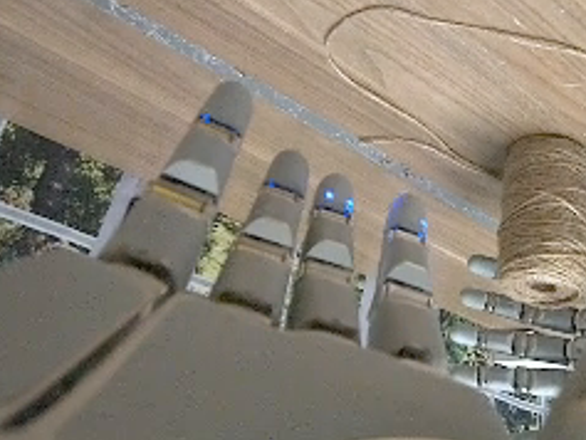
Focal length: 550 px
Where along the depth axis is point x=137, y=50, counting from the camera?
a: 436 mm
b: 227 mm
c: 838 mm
a
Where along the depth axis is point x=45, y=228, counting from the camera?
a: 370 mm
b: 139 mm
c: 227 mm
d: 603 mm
d
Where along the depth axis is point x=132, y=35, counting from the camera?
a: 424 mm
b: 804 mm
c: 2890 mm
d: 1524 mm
a
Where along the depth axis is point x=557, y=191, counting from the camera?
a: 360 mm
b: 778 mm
a
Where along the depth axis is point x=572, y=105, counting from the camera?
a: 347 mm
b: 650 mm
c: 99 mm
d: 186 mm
a
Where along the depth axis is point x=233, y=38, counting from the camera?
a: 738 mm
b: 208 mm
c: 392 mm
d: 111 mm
c
